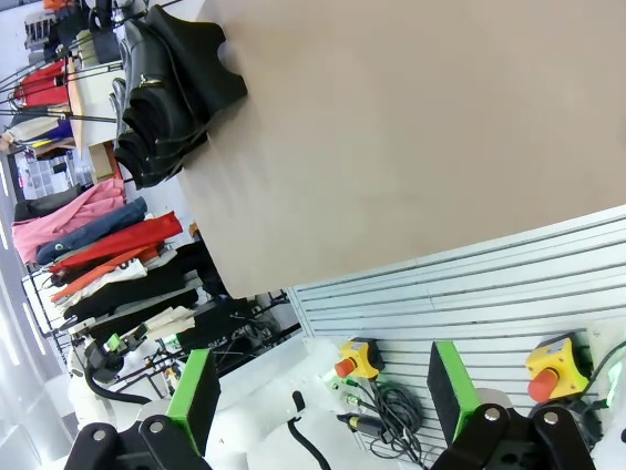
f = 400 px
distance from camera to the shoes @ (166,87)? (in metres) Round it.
0.64 m
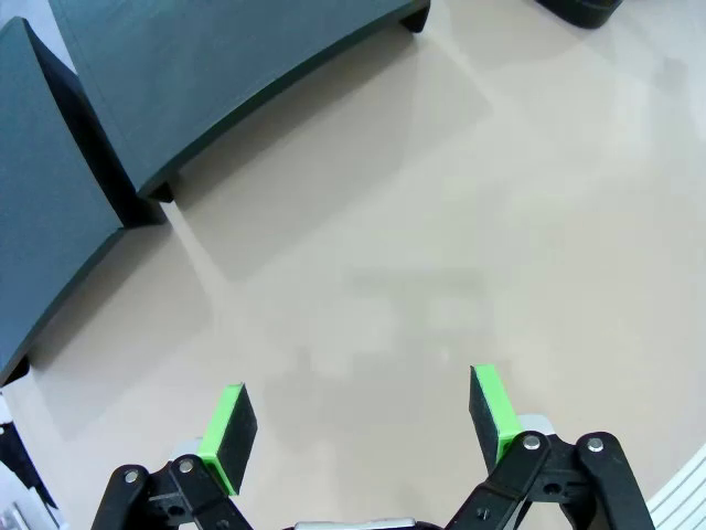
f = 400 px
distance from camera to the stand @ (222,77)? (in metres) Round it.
0.20 m
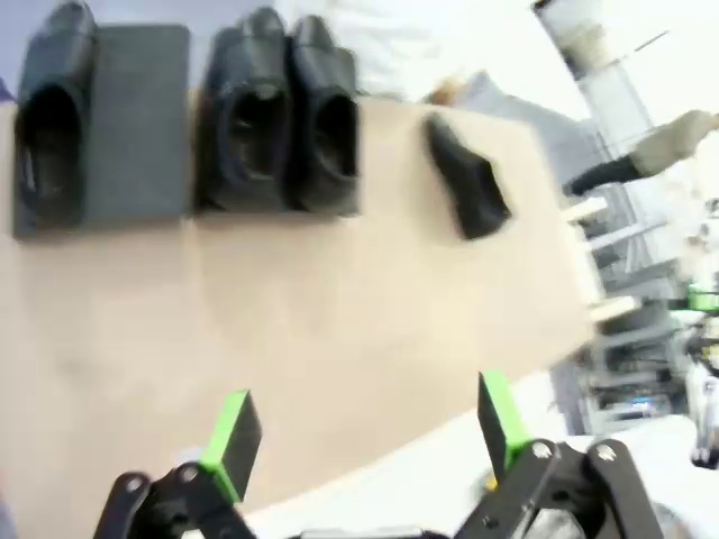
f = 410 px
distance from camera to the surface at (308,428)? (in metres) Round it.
0.49 m
